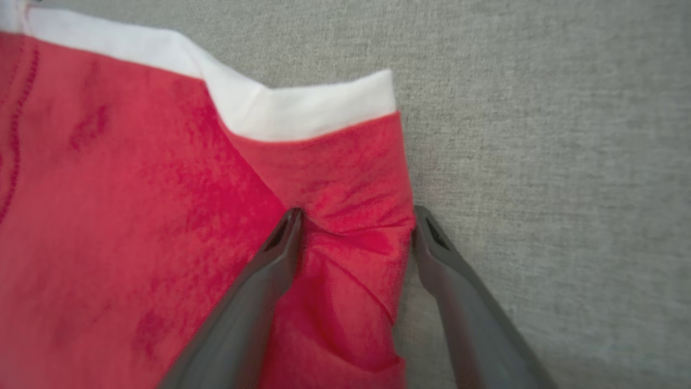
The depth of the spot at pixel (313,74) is 0.114 m.
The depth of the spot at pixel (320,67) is 0.114 m.
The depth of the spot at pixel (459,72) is 0.096 m.
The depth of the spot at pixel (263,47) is 0.127 m.
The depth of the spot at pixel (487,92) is 0.092 m.
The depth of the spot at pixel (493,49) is 0.094 m.
